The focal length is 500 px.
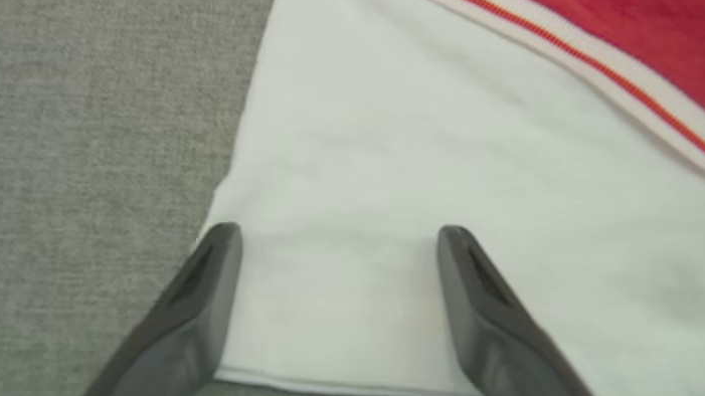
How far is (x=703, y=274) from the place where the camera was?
0.359 ft

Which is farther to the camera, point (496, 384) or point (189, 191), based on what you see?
point (189, 191)

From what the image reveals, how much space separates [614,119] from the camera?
125mm

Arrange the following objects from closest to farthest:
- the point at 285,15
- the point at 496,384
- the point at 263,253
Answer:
the point at 496,384
the point at 263,253
the point at 285,15

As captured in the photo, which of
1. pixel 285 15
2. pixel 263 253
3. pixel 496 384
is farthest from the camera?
pixel 285 15

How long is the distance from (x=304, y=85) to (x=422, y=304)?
5.6cm

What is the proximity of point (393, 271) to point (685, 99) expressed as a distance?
8.7 cm

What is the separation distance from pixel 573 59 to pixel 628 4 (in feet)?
0.074

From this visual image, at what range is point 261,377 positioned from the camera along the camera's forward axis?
0.296 ft

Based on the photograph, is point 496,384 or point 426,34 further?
point 426,34

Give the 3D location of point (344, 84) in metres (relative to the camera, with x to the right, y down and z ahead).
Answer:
(-0.002, -0.027, 0.117)

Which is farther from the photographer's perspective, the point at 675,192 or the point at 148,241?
the point at 675,192

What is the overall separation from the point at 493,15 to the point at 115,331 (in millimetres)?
117

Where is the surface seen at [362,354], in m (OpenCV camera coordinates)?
(0.002, 0.031, 0.095)

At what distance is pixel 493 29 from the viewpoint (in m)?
0.130

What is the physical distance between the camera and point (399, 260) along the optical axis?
0.106 meters

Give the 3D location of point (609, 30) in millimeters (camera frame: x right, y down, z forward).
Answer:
(67, -43, 132)

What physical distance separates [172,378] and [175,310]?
0.039 ft

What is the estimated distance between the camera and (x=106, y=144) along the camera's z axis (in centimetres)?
10.4

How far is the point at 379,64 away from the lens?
0.399 ft

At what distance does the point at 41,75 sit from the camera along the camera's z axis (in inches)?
4.24

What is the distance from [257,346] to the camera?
0.092 m

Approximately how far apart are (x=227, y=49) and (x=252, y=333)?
69 millimetres
